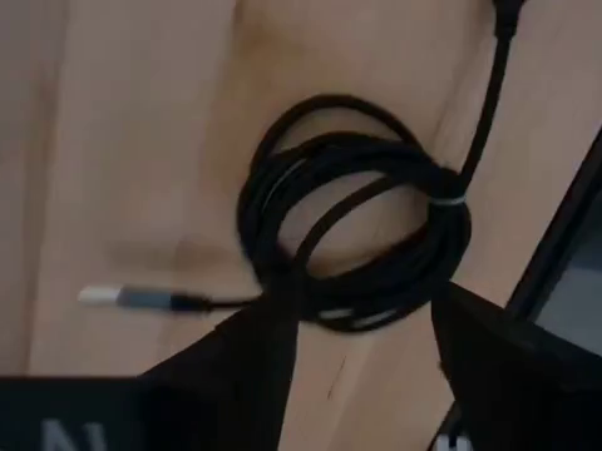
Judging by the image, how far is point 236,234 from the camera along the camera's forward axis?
16.6 cm

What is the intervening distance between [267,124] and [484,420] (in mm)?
116

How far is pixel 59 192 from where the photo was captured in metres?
0.151

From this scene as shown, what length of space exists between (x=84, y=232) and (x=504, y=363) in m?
0.149

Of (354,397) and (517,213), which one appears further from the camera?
(354,397)

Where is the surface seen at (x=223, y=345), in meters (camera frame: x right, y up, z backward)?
(-0.013, -0.020, -0.068)

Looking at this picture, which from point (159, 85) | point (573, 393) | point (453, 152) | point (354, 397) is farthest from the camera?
point (354, 397)

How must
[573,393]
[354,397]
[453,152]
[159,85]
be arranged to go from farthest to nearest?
[354,397], [453,152], [159,85], [573,393]

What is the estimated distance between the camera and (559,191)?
0.585 feet

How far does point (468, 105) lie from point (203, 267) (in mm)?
125

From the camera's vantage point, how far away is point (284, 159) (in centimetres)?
15.4

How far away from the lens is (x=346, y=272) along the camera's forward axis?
0.179m

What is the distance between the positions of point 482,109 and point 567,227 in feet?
0.261

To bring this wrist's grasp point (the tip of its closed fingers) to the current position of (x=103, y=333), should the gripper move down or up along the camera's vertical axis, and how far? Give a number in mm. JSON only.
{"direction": "down", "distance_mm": 25}

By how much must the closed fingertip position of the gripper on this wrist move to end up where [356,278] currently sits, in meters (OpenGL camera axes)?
(0.006, -0.003, -0.069)

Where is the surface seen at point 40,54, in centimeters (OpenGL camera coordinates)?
(-8.1, 5.4, -13.4)

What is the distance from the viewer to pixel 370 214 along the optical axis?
0.171 meters

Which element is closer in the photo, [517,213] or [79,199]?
[79,199]

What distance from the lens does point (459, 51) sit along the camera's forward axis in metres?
0.148

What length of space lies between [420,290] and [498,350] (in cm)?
11.4

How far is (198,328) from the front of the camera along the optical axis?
18.2cm

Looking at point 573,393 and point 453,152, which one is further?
point 453,152

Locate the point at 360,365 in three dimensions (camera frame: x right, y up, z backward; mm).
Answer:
(30, -71, -203)

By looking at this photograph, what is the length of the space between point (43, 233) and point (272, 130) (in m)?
0.093

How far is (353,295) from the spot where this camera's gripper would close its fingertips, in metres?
0.071

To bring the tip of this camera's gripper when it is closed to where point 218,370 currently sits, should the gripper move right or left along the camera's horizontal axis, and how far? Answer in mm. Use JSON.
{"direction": "left", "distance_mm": 31}

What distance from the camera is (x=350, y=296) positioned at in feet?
0.585
